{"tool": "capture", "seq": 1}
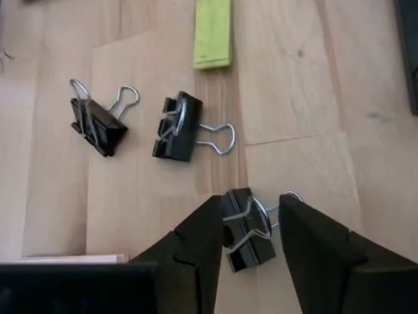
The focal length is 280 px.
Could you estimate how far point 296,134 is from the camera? 13.2cm
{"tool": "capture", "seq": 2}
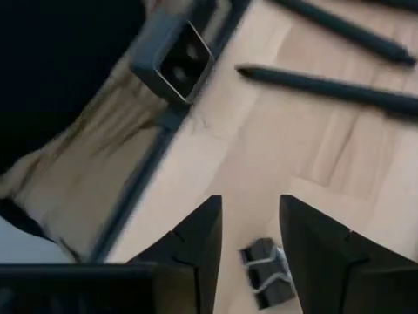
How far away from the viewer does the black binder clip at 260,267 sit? 14.9cm
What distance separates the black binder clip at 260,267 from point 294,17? 17.5cm
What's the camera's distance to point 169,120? 21.7cm
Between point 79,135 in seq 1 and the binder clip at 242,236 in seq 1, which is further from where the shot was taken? point 79,135 in seq 1
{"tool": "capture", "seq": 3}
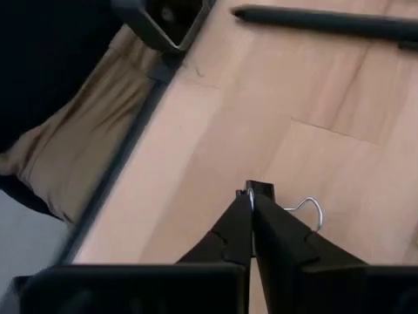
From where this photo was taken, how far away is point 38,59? 42.6cm
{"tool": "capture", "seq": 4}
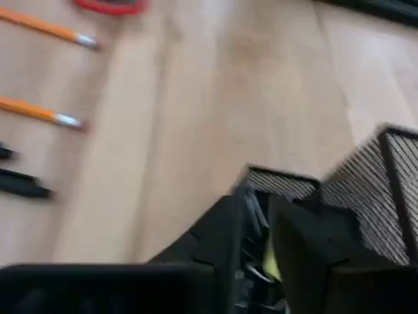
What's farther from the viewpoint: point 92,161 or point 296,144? point 296,144
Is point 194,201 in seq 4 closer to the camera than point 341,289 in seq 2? no
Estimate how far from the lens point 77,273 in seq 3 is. 3.6cm
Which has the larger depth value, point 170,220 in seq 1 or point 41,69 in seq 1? point 41,69 in seq 1
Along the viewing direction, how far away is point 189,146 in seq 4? 22.2cm
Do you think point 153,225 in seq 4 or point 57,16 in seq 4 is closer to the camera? point 153,225 in seq 4
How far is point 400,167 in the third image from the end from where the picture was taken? 14.5cm
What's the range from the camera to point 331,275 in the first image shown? 6.2cm
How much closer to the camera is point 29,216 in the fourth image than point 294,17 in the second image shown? 3.4cm
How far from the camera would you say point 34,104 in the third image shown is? 45.4cm
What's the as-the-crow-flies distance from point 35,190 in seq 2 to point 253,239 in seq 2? 44.7cm
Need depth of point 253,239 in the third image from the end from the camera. 16.3cm
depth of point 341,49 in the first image 13.1cm
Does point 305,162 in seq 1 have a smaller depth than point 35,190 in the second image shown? yes
